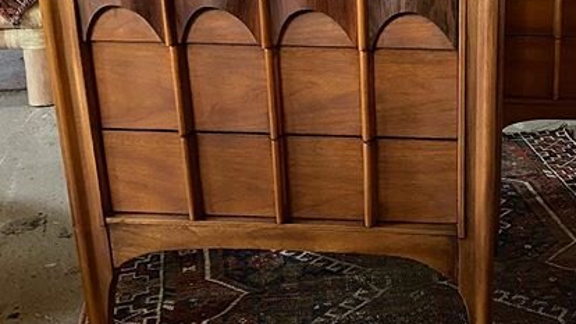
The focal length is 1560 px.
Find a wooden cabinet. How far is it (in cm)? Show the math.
Position in the image: (280, 82)
Edges: (54, 57), (497, 107)
Size in the image = √((497 - 54)² + (107 - 57)²) = 446 px
True size ≈ 54.5 cm
Depth = focal length × true size / size in the image = 1560 × 54.5 / 446 = 190.6 cm
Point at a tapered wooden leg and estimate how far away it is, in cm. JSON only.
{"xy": [483, 160], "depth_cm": 188.9}
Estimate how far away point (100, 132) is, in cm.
194.4
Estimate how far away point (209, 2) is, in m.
1.870
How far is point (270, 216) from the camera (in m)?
1.963
